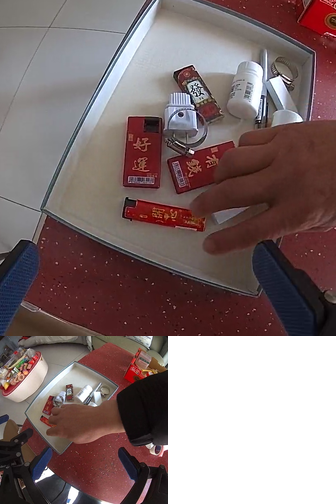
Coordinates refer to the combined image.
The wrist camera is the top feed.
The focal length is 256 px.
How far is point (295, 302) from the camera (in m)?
0.067
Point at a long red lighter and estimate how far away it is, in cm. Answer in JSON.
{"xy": [162, 215], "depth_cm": 23.1}
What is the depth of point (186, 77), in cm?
25.5
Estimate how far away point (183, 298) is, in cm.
22.9
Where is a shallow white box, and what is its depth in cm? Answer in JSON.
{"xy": [110, 86], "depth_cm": 25.6}
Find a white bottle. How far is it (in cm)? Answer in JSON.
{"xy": [245, 89], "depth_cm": 22.9}
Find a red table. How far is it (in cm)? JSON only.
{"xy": [152, 302], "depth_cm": 22.9}
